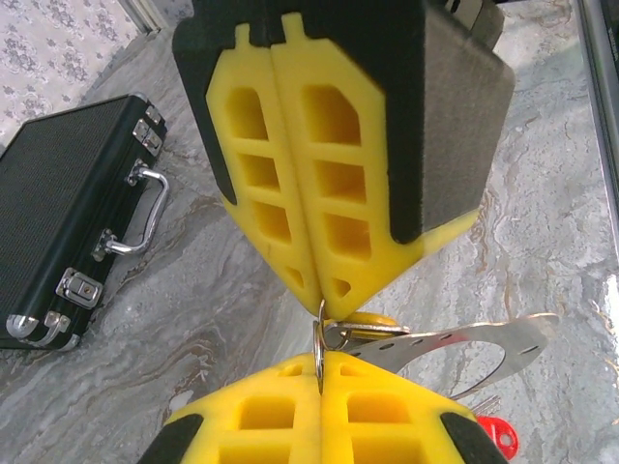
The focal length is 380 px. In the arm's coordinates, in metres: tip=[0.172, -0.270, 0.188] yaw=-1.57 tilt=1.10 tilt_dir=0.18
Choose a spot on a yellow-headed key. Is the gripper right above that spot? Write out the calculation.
Yellow-headed key: at (368, 320)
Spot straight below the gripper: (416, 449)
Gap right in the picture ≈ 0.011 m (measured parallel to the ground, though from here the point appears left of the landing spot)
Gap up in the picture ≈ 0.017 m
Picture right, in the arm's axes = (cos(yaw), sin(yaw)) = (cos(-1.57), sin(-1.57)) = (0.001, -1.000)
Picture up, in the arm's axes = (-sin(yaw), cos(yaw)) = (1.000, 0.001)
Move = gap right × picture right + gap up × picture up = 0.011 × (0.001, -1.000) + 0.017 × (1.000, 0.001) = (0.017, -0.011) m
Target = tip + move = (0.172, -0.270) + (0.017, -0.011) = (0.189, -0.281) m
Distance to move = √(0.017² + (-0.011)²) = 0.02025 m
Lined up (within 0.02 m)? 0.02025 ≥ 0.02, so no
